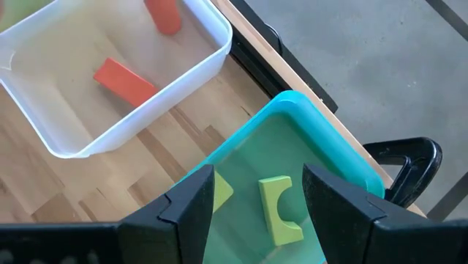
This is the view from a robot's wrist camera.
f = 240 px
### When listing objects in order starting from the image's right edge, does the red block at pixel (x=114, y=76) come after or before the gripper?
After

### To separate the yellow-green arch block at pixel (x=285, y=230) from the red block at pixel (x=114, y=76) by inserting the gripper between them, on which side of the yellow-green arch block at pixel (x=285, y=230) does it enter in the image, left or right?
Left

